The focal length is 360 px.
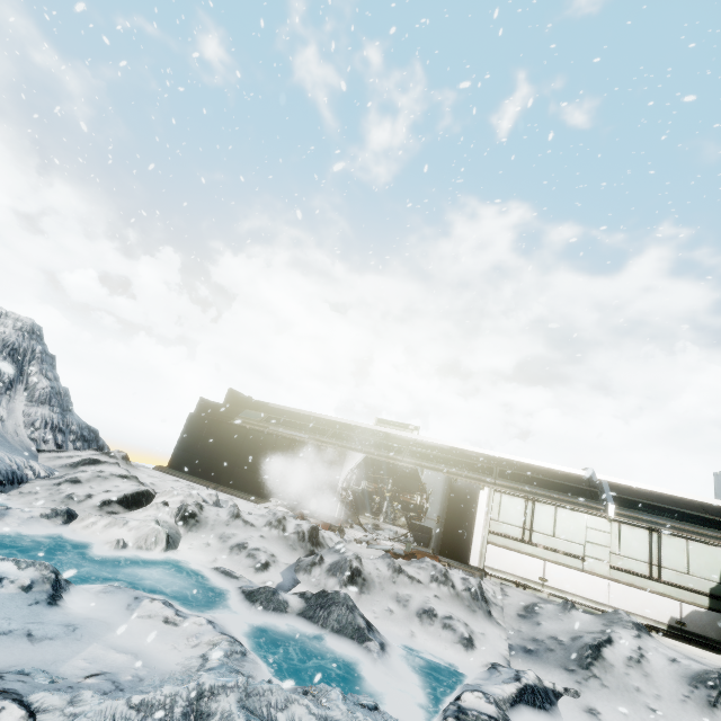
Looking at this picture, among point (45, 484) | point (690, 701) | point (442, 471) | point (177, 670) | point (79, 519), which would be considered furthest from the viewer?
point (442, 471)

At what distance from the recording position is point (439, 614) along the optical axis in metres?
8.19

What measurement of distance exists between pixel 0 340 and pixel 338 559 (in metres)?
15.8

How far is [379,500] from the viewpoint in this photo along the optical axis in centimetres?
2061

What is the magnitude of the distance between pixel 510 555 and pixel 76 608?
38.9ft

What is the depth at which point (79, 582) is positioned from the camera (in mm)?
6539

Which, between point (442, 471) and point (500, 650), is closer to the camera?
point (500, 650)

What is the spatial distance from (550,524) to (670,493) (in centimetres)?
606

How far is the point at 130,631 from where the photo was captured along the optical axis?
5.09 meters

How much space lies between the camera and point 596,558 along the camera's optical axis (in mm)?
11508

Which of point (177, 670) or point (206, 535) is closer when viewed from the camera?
point (177, 670)

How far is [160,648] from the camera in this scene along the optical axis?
488cm

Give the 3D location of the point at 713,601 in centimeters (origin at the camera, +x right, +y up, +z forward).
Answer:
(1020, -695, 1041)

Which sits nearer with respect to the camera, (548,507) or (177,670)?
(177,670)

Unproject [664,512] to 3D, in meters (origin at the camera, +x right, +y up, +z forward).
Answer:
(13.19, -6.58, 15.66)

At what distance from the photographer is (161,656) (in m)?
4.75

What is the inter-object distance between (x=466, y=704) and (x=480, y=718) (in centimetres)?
41

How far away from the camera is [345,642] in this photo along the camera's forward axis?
261 inches

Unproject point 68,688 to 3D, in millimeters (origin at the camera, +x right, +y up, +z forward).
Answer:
(-2881, -3236, 3553)

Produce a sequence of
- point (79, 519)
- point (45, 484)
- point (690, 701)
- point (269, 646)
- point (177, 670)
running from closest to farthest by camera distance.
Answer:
point (177, 670)
point (269, 646)
point (690, 701)
point (79, 519)
point (45, 484)

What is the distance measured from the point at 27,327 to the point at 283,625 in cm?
1700

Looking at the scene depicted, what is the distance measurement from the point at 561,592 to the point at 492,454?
19.2ft

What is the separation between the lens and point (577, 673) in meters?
7.25
